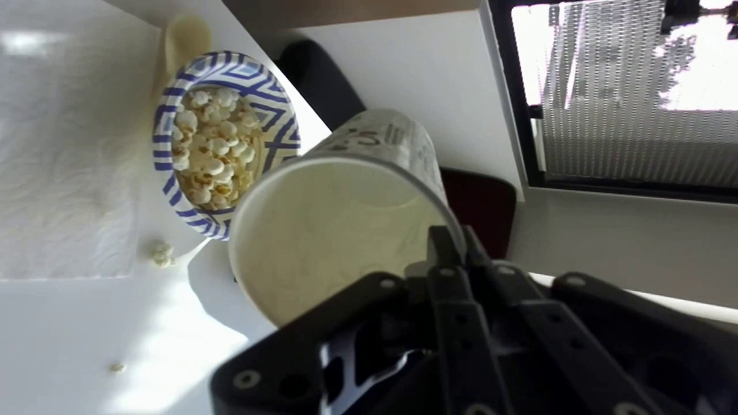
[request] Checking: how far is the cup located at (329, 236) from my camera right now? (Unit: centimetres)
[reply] 20.5
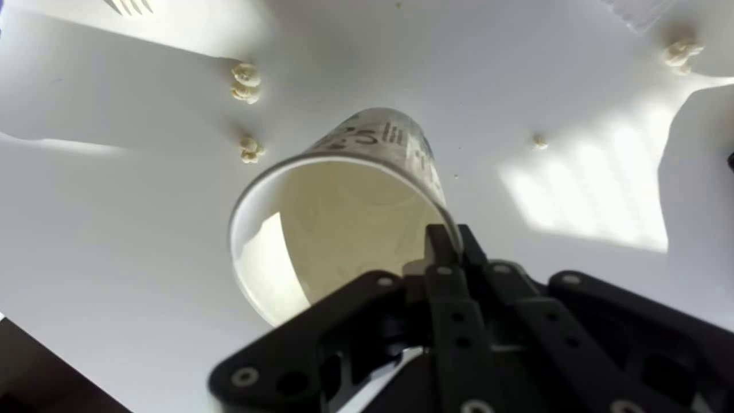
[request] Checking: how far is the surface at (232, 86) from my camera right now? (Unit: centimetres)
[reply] 25.7
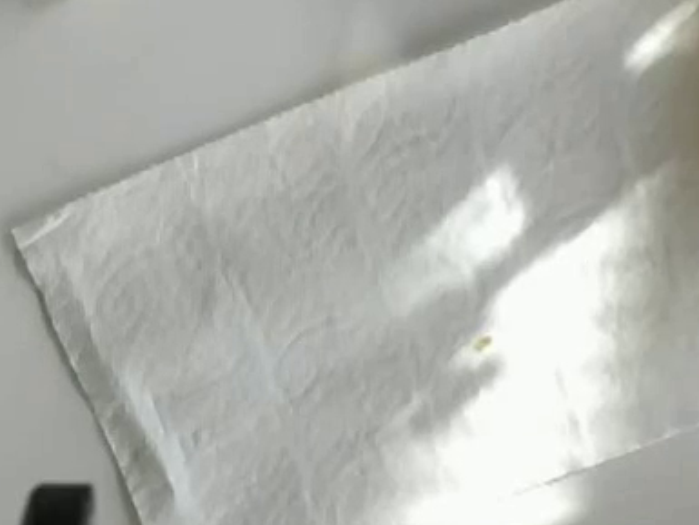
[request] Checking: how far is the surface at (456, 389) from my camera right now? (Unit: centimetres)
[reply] 52.8
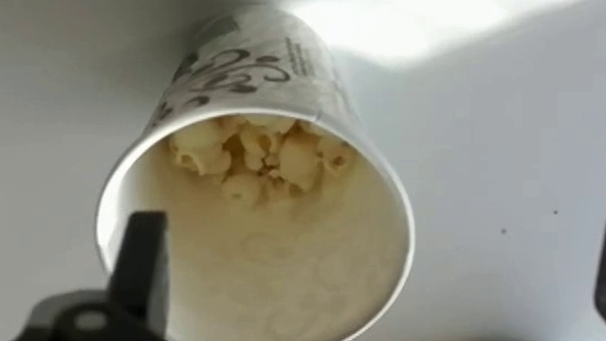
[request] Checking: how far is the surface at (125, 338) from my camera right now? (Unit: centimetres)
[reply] 11.0
